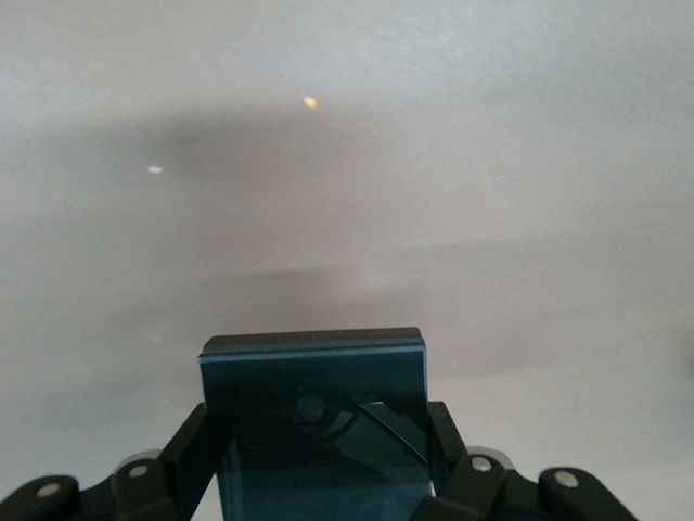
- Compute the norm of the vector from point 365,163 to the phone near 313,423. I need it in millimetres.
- 125 mm
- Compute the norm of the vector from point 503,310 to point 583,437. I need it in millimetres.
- 120 mm
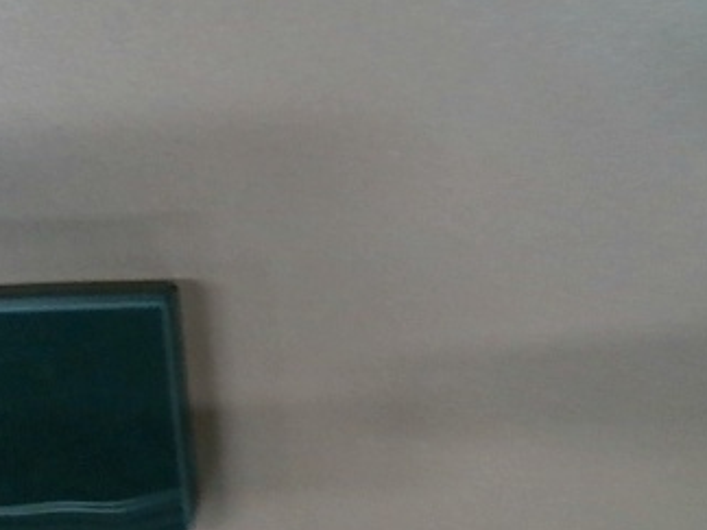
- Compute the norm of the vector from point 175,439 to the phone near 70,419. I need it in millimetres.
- 31 mm
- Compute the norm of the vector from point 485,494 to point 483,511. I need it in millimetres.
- 6 mm
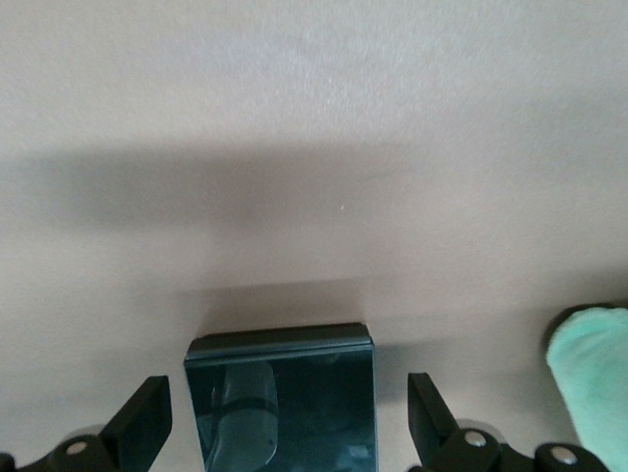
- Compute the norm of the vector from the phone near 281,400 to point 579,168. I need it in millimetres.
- 140 mm
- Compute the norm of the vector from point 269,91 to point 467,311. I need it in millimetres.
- 113 mm
